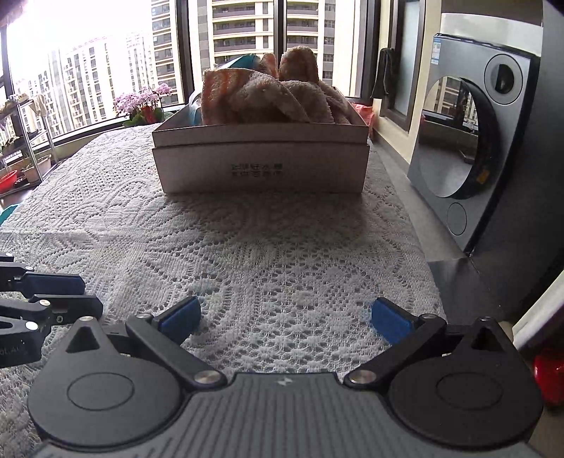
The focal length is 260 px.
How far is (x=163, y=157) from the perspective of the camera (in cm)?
22.2

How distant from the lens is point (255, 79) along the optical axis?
0.622ft

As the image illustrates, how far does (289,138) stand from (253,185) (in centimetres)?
5.7

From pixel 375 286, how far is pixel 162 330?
5.19 inches

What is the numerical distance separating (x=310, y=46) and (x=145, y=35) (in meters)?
1.26

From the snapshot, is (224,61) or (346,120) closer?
(346,120)

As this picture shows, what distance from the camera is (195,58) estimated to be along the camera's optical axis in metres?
1.53

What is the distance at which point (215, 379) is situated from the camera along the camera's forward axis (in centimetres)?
6.1

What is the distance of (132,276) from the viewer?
171 millimetres

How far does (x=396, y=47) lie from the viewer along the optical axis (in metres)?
1.25

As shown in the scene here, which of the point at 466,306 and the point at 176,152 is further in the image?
the point at 466,306

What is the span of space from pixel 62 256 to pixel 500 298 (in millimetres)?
1144

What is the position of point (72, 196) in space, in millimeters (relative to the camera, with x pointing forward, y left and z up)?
(263, 280, 55)

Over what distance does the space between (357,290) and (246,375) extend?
11.7 centimetres

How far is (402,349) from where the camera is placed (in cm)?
7.3

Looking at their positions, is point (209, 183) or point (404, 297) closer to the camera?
point (404, 297)

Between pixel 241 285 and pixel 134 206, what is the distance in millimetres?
153

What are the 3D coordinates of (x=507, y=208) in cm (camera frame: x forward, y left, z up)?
(65.8, -77.8, 10.2)

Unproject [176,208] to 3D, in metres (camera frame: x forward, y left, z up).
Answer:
(0.230, 0.100, 0.027)

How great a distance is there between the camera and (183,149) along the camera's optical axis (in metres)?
0.22

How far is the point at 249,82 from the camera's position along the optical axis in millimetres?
192

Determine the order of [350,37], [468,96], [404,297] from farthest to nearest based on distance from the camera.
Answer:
[350,37], [468,96], [404,297]

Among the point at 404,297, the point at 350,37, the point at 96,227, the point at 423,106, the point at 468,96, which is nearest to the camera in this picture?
the point at 404,297
